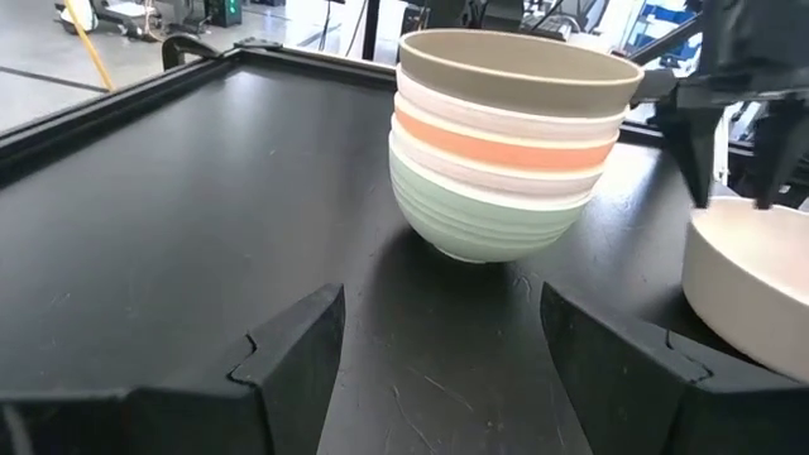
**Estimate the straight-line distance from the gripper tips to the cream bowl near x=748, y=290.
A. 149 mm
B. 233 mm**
B. 233 mm

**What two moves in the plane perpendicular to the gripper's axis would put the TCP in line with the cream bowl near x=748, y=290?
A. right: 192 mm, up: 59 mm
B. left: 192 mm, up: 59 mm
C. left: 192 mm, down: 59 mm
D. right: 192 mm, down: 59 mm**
D. right: 192 mm, down: 59 mm

